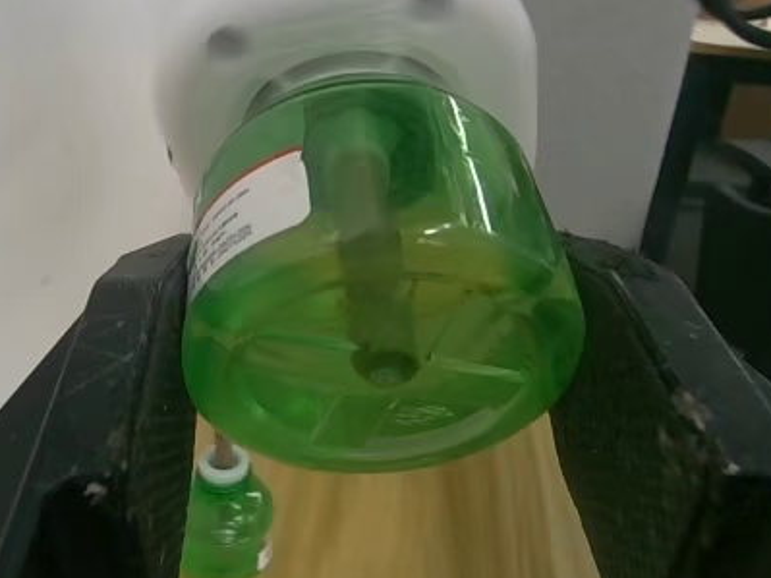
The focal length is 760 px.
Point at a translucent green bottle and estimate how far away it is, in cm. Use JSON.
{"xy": [387, 314], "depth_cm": 7.2}
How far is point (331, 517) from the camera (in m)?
0.363
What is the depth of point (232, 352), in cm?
7.4
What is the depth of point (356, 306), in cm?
7.2
